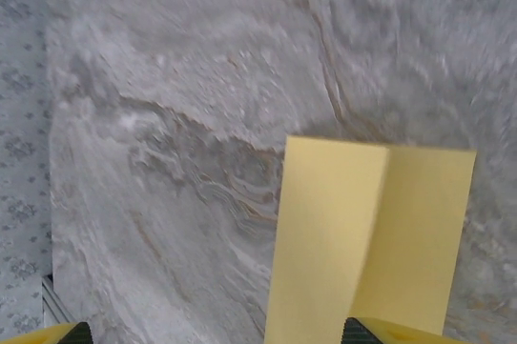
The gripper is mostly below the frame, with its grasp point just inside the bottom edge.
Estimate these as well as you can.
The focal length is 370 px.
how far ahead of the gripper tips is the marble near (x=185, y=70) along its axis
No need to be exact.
24 centimetres
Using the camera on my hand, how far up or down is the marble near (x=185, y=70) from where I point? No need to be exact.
4 centimetres up
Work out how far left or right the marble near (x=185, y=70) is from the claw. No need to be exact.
2 centimetres to the left
